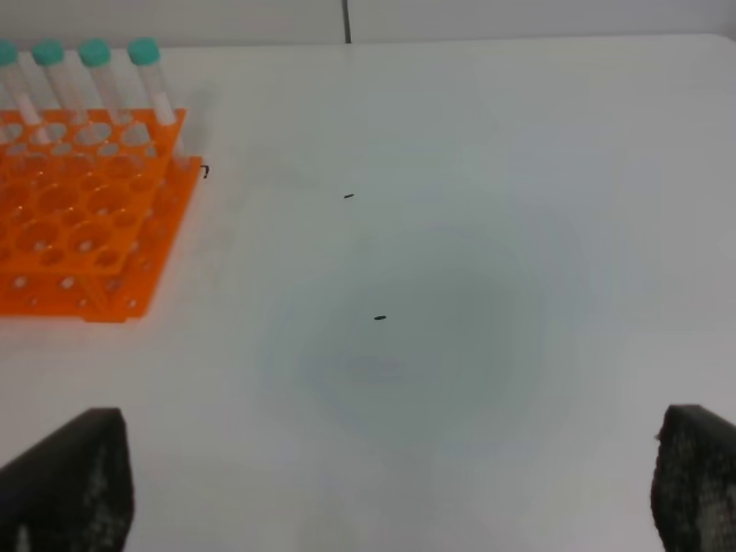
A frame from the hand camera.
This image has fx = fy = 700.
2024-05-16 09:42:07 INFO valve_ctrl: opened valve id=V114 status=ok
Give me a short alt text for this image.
An orange tube rack with teal-capped tubes on a mostly bare white table, seen from between two dark gripper fingers.

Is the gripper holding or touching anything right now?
No, nothing

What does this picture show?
A white tabletop with an orange rack of clear, teal-capped tubes at the left edge, a few small black marks on the surface, and dark gripper fingers in the lower corners.

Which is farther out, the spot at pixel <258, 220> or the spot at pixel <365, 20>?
the spot at pixel <365, 20>

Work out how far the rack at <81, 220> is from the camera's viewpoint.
about 48.2 centimeters

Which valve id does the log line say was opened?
V114

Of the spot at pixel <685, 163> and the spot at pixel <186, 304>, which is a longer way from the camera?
the spot at pixel <685, 163>

